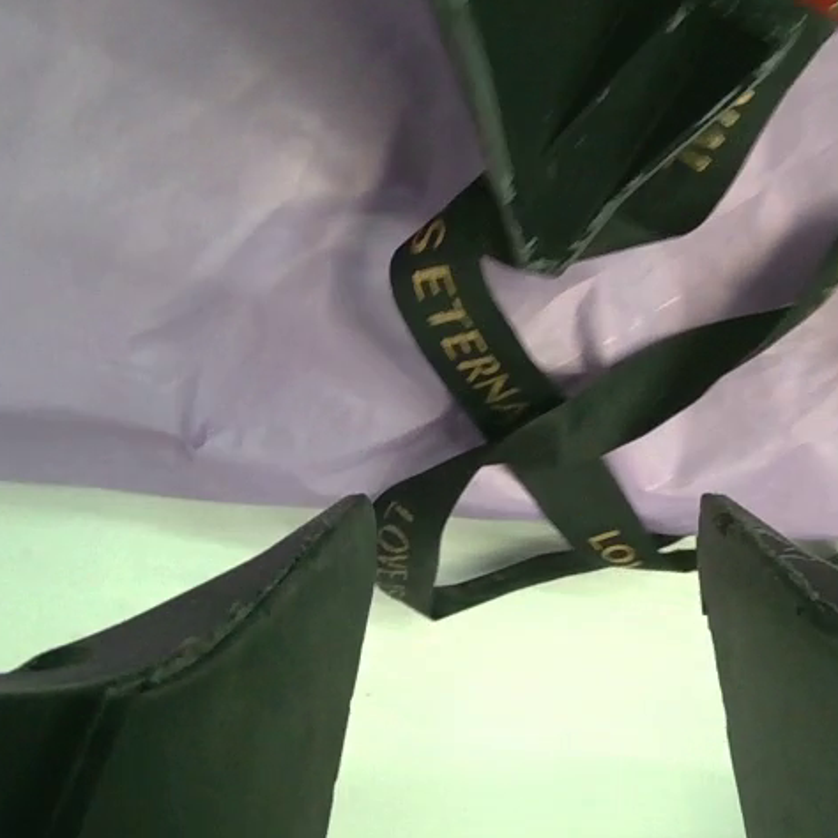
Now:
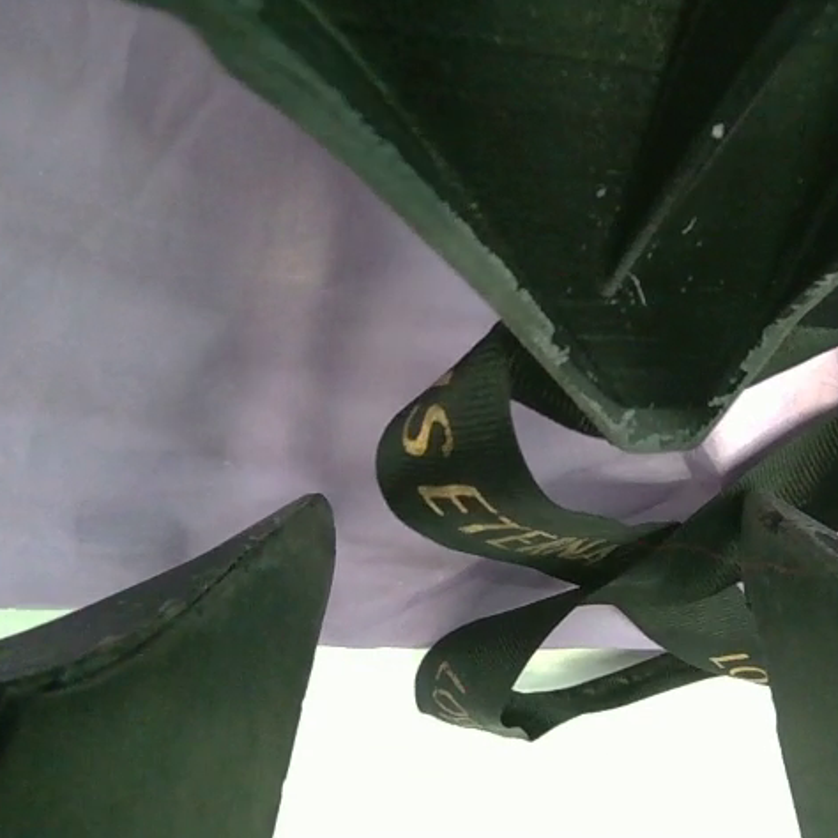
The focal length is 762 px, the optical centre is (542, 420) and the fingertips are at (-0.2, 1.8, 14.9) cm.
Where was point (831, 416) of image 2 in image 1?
[675, 340]
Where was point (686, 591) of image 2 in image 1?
[576, 453]
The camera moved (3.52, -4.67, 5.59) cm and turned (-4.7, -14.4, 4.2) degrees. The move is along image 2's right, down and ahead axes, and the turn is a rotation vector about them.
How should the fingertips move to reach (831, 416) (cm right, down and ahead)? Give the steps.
In image 1: (675, 340)
Lens distortion: small
With the camera's turn undone = (675, 340) rotated by (4.7, 14.4, -4.2) degrees = (880, 249)
Shift in y = 249 - 416 = -167 px
Pixels from centre = 249 - 420 = -171 px
Depth = (focal length * move down - pixels from centre * move ahead) / shift = (762 * (-4.67) - (-171) * 5.59) / (-167) = (-3558.54 - (-955.89)) / (-167) = -2602.65 / (-167) = 15.6 cm
Right of the camera = (x - centre x) * depth / focal length = (831 - 542) * 15.6 / 762 = 5.9 cm
Down from the camera = (y - centre y) * depth / focal length = (416 - 420) * 15.6 / 762 = -0.1 cm
From the fingertips = (right, down, depth) - fingertips = (5.9, -0.1, 15.6) - (-0.2, 1.8, 14.9) = (6.1, -1.9, 0.7) cm
Would closing now pinch that exact spot? no
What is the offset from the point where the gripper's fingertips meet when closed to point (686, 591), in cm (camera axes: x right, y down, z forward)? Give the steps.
In image 1: (576, 453)
Lens distortion: small
With the camera's turn undone = (576, 453) rotated by (4.7, 14.4, -4.2) degrees = (774, 380)
Shift in y = 380 - 591 = -211 px
Pixels from centre = 380 - 420 = -40 px
Depth = (focal length * move down - pixels from centre * move ahead) / shift = (762 * (-4.67) - (-40) * 5.59) / (-211) = (-3558.54 - (-223.6)) / (-211) = -3334.94 / (-211) = 15.8 cm
Right of the camera = (x - centre x) * depth / focal length = (686 - 542) * 15.8 / 762 = 3.0 cm
Down from the camera = (y - centre y) * depth / focal length = (591 - 420) * 15.8 / 762 = 3.5 cm
From the fingertips = (right, down, depth) - fingertips = (3.0, 3.5, 15.8) - (-0.2, 1.8, 14.9) = (3.2, 1.7, 0.9) cm
Would closing now pinch that exact spot? no
